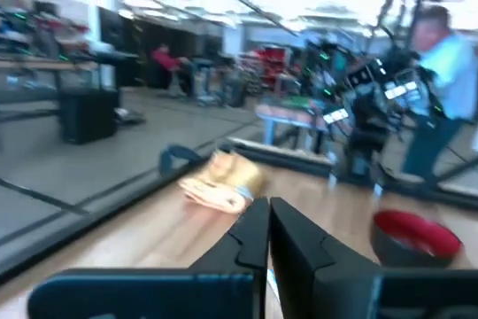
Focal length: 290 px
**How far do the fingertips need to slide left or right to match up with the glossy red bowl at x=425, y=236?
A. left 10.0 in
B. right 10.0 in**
B

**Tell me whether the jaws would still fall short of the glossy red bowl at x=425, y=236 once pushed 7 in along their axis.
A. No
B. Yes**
B

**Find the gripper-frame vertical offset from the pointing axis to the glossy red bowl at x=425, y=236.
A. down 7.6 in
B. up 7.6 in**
A

